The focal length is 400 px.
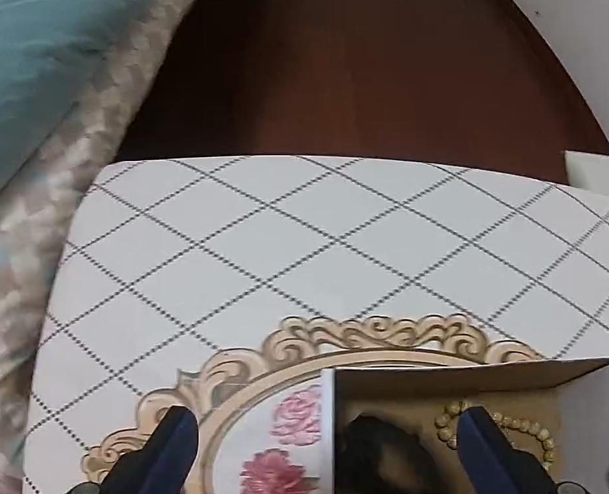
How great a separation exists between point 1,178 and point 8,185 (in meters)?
0.02

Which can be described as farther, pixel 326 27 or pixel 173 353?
pixel 326 27

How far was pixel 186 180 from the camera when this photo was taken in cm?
32.8

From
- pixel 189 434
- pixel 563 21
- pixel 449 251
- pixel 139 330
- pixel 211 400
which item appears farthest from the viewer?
pixel 563 21

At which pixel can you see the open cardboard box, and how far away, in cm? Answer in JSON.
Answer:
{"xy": [594, 401], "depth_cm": 18.8}

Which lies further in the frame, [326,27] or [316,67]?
[326,27]

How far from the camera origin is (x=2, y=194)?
0.30 meters

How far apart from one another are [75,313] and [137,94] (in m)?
0.31

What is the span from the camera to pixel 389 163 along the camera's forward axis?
0.33m

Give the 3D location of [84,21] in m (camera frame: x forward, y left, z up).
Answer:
(0.325, 0.228, 0.242)

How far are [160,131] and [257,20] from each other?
606 mm

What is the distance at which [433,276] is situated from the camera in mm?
281

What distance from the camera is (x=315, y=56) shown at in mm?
1134

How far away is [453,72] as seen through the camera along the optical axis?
43.81 inches

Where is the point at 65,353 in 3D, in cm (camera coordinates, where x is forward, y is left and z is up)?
(25.4, 17.9, -7.3)

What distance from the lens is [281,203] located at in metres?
0.31

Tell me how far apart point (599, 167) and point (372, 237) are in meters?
0.67

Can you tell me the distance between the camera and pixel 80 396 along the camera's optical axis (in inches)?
9.39
